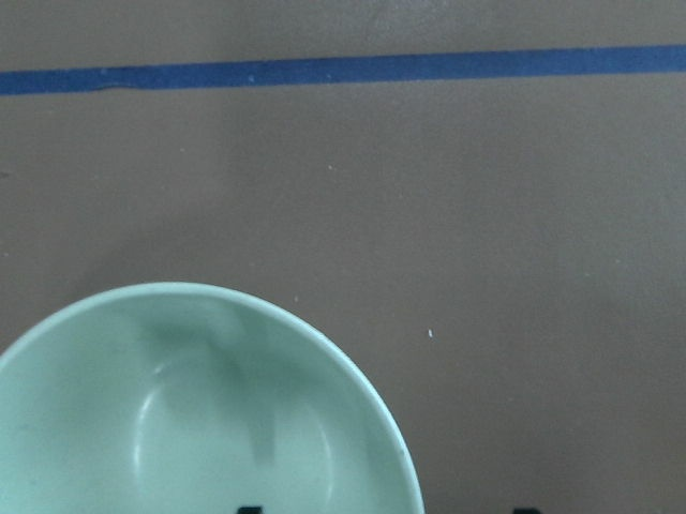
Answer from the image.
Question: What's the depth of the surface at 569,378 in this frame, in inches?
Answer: I'd say 7.2 in.

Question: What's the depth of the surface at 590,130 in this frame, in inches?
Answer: I'd say 7.3 in.

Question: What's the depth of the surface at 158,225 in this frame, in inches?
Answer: I'd say 7.7 in.

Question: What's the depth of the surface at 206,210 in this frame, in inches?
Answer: I'd say 7.7 in.

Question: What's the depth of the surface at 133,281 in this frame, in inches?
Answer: I'd say 7.7 in.

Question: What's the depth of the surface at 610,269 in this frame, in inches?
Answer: I'd say 7.2 in.

